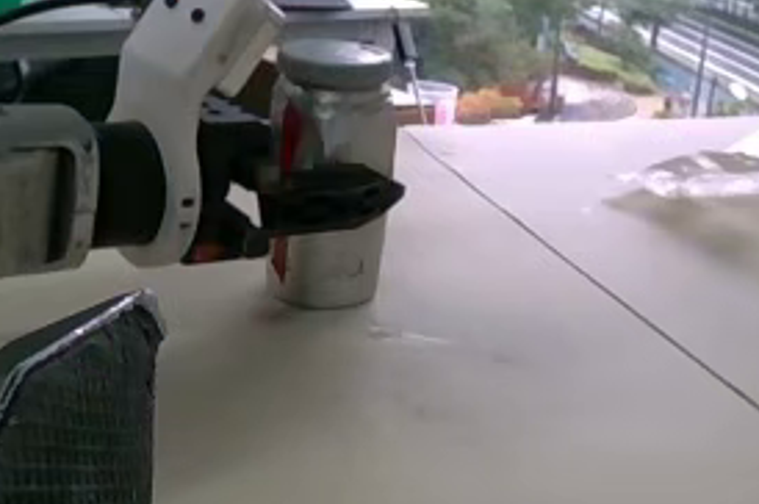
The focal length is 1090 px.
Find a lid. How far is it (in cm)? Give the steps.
Location: (342, 65)
Edge pixels: (281, 65), (391, 65)
Size in pixels = 391 − 281 = 110 px
Actual size ≈ 4.7 cm
Depth = focal length × actual size ÷ size in pixels = 1090 × 4.7 ÷ 110 = 46.6 cm
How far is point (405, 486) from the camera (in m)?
0.344
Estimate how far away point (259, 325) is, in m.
0.431
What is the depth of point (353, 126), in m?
0.459
